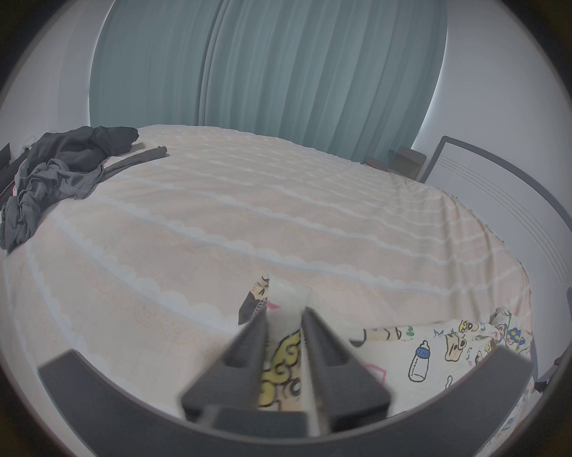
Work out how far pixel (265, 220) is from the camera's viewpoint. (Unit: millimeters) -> ~203 millimeters
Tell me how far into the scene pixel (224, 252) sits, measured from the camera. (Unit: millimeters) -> ~145 millimeters
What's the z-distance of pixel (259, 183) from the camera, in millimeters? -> ~289 millimeters
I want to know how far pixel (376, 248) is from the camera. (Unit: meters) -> ~0.212 meters
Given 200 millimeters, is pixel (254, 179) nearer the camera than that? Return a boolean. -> False
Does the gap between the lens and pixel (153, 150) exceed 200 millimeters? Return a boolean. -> True
